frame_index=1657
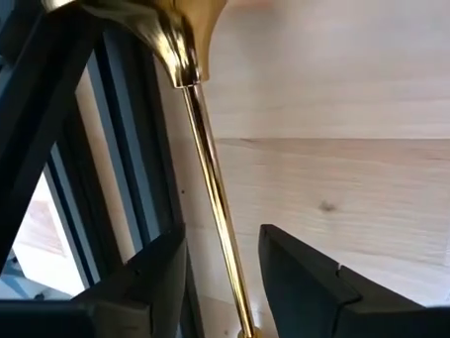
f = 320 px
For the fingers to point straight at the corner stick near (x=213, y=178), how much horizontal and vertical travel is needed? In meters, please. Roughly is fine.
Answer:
left 0.00 m, up 0.02 m
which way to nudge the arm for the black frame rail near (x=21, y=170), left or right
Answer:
left
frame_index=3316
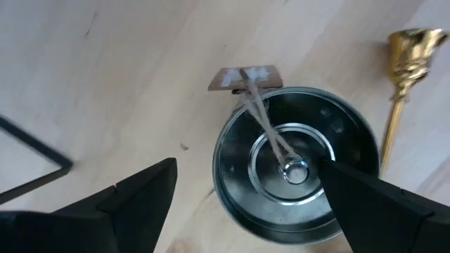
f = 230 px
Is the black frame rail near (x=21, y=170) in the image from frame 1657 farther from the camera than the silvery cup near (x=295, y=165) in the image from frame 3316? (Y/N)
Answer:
N
